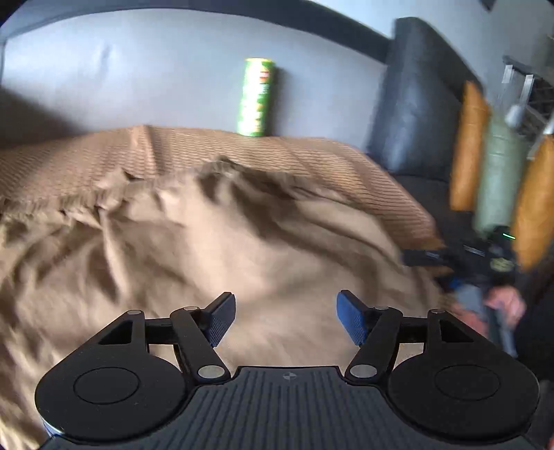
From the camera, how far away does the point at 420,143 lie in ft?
2.226

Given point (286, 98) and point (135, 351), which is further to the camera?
point (286, 98)

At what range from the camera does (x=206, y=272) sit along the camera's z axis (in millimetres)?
219

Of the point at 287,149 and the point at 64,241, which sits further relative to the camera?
the point at 287,149

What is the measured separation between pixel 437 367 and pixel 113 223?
27.7 cm

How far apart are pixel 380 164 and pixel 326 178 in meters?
0.350

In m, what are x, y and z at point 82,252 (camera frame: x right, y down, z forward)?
(-0.190, 0.018, 0.188)

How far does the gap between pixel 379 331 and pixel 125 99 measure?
685mm

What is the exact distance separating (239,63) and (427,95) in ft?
1.840

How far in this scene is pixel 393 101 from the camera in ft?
2.193

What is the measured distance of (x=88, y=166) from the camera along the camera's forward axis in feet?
1.139

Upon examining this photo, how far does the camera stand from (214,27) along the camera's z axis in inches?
18.39

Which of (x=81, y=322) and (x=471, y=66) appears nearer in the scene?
(x=81, y=322)

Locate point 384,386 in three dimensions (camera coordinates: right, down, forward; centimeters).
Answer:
(2.6, 3.9, 5.4)

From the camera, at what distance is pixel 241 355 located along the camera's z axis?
18.0cm

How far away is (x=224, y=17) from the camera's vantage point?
0.459 m

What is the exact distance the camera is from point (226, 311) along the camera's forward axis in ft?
0.386
